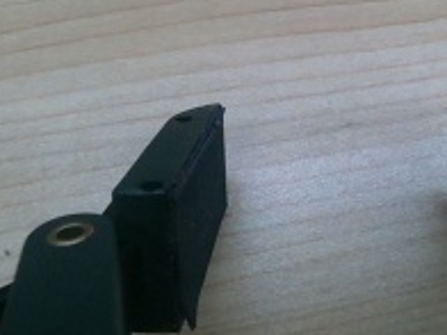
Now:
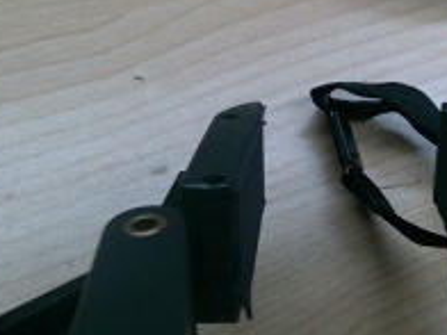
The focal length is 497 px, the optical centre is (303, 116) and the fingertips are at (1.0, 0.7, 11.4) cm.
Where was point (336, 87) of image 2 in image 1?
out of view
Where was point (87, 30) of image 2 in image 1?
out of view
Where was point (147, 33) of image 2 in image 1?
out of view
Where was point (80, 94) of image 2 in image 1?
[408, 33]
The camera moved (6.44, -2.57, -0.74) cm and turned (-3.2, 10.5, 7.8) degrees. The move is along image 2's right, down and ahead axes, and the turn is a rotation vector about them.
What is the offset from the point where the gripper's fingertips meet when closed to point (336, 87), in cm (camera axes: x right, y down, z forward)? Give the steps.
Same point in image 1: out of view, so can't triangulate
Depth ≈ 14.6 cm
Right of the camera = (x - centre x) × depth / focal length = (336 - 303) × 14.6 / 497 = 1.0 cm
Down from the camera = (y - centre y) × depth / focal length = (87 - 116) × 14.6 / 497 = -0.9 cm
From the fingertips = (right, down, depth) - fingertips = (1.0, -0.9, 14.6) - (1.0, 0.7, 11.4) = (0.0, -1.6, 3.2) cm
Between the fingers? no
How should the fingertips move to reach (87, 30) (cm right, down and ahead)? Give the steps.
Same point in image 1: out of view, so can't triangulate
Depth ≈ 15.4 cm
Right of the camera = (x - centre x) × depth / focal length = (87 - 303) × 15.4 / 497 = -6.7 cm
Down from the camera = (y - centre y) × depth / focal length = (30 - 116) × 15.4 / 497 = -2.7 cm
From the fingertips = (right, down, depth) - fingertips = (-6.7, -2.7, 15.4) - (1.0, 0.7, 11.4) = (-7.7, -3.4, 4.0) cm
Between the fingers? no
